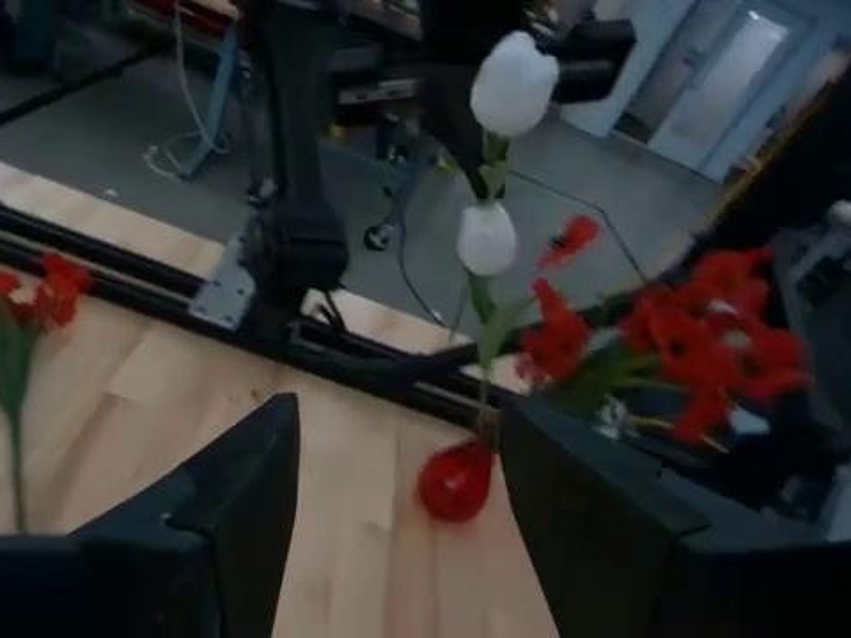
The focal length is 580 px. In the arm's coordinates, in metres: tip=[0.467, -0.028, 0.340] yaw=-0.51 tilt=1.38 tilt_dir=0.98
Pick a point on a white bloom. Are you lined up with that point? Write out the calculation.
White bloom: pixel (513, 89)
Where the gripper would land if it went straight down: below the image
Error right in the image ≈ 0.064 m
Error up in the image ≈ 0.247 m
Image right, in the arm's axes = (cos(yaw), sin(yaw)) = (cos(-0.51), sin(-0.51)) = (0.873, -0.488)
Image up, in the arm's axes = (-sin(yaw), cos(yaw)) = (0.488, 0.873)
Move = error right * image right + error up * image up = 0.064 * (0.873, -0.488) + 0.247 * (0.488, 0.873) = (0.176, 0.184) m
New position = tip + move = (0.467, -0.028) + (0.176, 0.184) = (0.643, 0.156) m
Distance to move = sqrt(0.176^2 + 0.184^2) = 0.255 m
Lined up (within 0.02 m)? 0.255 >= 0.02, so no
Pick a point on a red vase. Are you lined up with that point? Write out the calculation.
Red vase: pixel (452, 486)
Where the gripper would land if it went straight down: below the image
Error right in the image ≈ 0.194 m
Error up in the image ≈ 0.284 m
Image right, in the arm's axes = (cos(yaw), sin(yaw)) = (cos(-0.51), sin(-0.51)) = (0.873, -0.488)
Image up, in the arm's axes = (-sin(yaw), cos(yaw)) = (0.488, 0.873)
Move = error right * image right + error up * image up = 0.194 * (0.873, -0.488) + 0.284 * (0.488, 0.873) = (0.308, 0.153) m
New position = tip + move = (0.467, -0.028) + (0.308, 0.153) = (0.775, 0.125) m
Distance to move = sqrt(0.308^2 + 0.153^2) = 0.344 m
Lined up (within 0.02 m)? 0.344 >= 0.02, so no
